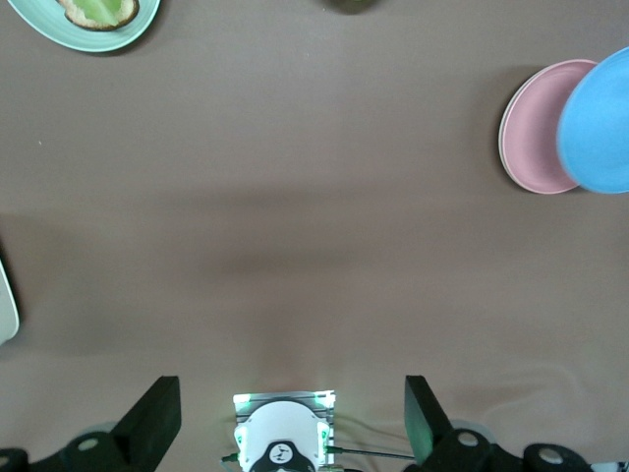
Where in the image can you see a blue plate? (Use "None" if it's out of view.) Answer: (600, 123)
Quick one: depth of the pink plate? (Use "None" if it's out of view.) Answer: Roughly 594 mm
